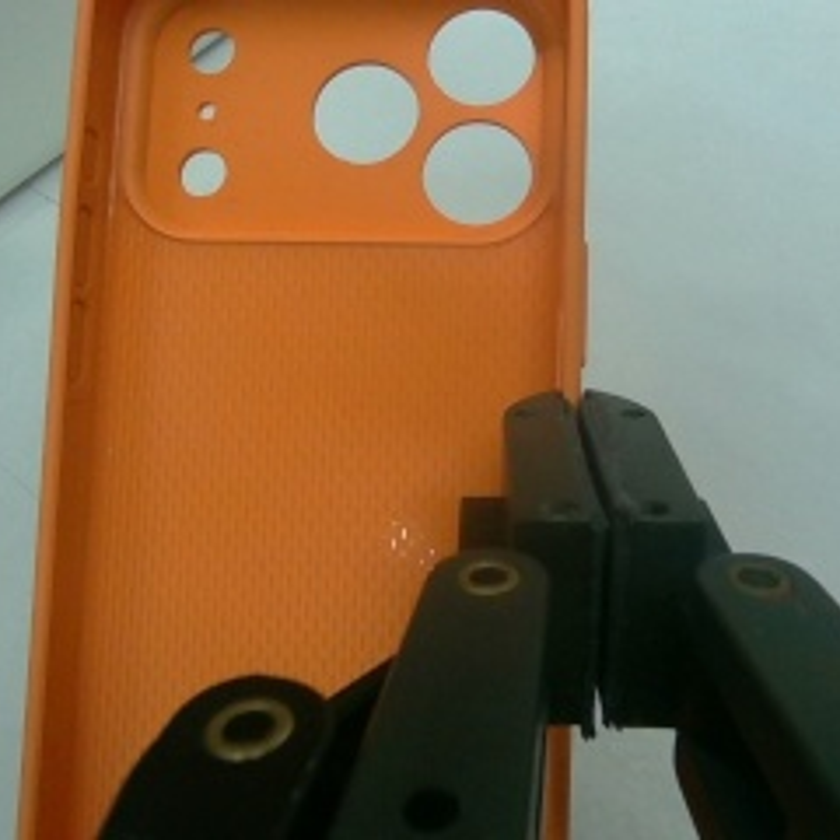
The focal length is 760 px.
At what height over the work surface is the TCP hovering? 10.9 cm
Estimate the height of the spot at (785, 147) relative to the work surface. 0.0 cm
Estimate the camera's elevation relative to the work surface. 20.8 cm
